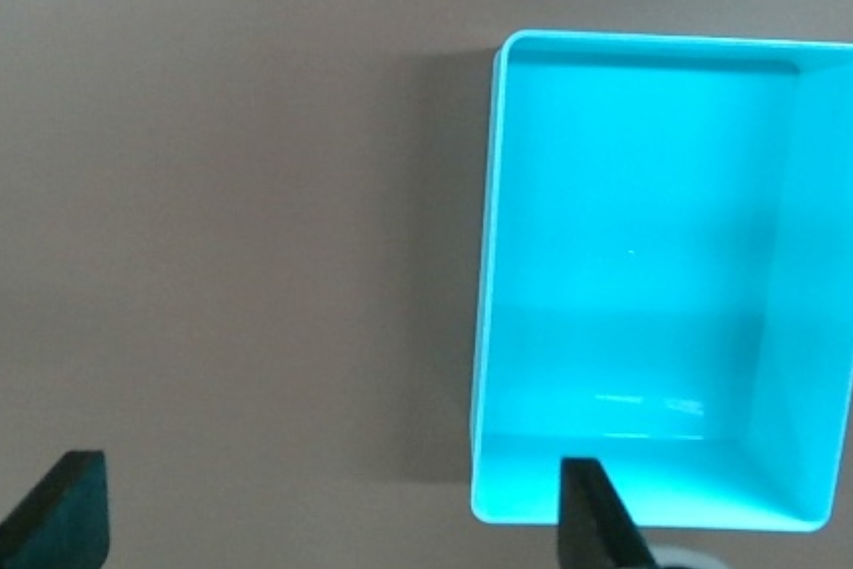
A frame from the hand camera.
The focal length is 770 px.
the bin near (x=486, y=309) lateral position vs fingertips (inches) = 2.9 to the right
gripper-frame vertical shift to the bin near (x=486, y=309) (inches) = 2.0 down
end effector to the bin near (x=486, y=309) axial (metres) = 0.315
